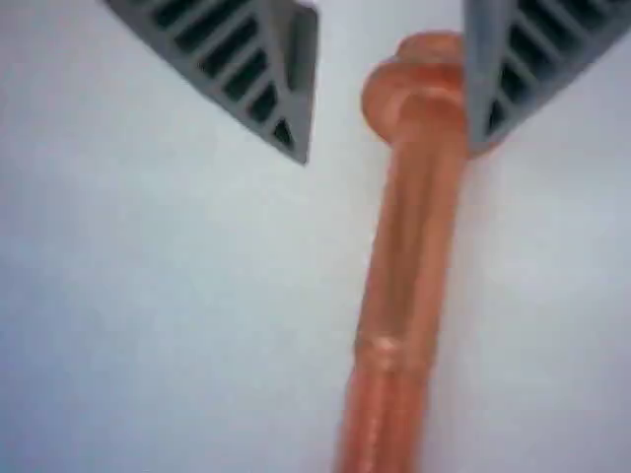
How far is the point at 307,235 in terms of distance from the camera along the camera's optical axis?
5.74 inches

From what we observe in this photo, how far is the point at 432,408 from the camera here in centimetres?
19.1

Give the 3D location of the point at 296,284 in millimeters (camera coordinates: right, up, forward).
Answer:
(-3, -18, 154)

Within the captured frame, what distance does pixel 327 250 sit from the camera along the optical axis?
0.491 feet

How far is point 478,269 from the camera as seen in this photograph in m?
0.163

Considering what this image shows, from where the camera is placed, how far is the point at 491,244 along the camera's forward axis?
0.159m

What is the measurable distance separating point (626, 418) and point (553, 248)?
11.4 centimetres

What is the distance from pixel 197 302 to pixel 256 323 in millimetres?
22

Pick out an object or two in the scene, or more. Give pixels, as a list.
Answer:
- copper bolt [404, 297]

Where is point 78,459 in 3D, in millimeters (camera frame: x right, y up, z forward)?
(-91, -92, 180)

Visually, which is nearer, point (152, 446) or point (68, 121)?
point (68, 121)

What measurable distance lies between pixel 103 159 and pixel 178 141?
2.2 cm

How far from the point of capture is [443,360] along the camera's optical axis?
0.588 feet

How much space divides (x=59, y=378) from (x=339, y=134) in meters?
0.131

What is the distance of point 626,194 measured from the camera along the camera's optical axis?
0.502ft

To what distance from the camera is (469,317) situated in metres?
0.171

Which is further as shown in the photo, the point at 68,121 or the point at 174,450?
the point at 174,450
